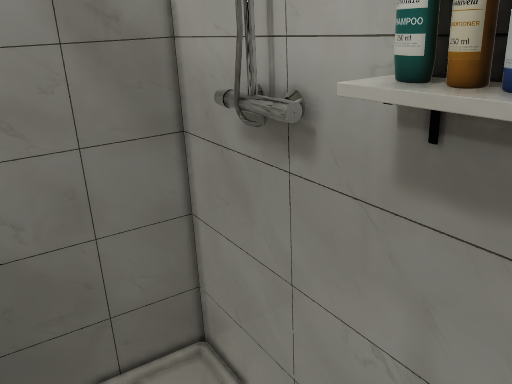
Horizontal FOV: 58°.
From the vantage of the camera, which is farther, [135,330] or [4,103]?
[135,330]

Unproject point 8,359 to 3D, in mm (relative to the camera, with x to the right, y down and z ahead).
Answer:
(-770, 521, 1438)

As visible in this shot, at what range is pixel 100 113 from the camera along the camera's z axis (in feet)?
4.553

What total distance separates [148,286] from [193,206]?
0.325 m

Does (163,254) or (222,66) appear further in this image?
(163,254)

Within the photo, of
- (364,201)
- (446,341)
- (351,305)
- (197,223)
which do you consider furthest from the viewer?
(197,223)

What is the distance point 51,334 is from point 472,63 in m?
1.450

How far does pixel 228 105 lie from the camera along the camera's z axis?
1085mm

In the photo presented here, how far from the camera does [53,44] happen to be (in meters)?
1.272

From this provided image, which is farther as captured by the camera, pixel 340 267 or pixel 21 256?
pixel 21 256

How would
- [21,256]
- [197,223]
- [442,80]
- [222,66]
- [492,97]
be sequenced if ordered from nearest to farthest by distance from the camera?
[492,97] → [442,80] → [222,66] → [21,256] → [197,223]

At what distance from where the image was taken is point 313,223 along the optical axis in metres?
1.033

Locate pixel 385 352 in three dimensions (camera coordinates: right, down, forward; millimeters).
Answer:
(259, 320, 923)

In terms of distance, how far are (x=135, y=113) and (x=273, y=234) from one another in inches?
23.84

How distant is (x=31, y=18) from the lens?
1.227 metres

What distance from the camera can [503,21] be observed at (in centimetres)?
58.5

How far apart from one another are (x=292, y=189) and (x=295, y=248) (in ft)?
0.493

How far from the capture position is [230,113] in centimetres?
124.7

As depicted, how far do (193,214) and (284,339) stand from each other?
1.905 feet

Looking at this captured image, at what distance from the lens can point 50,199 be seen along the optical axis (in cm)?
137.7

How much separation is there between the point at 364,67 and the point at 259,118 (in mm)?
375

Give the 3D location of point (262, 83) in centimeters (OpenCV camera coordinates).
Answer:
(1.5, -25.4, 108.3)

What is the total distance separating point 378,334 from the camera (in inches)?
36.52
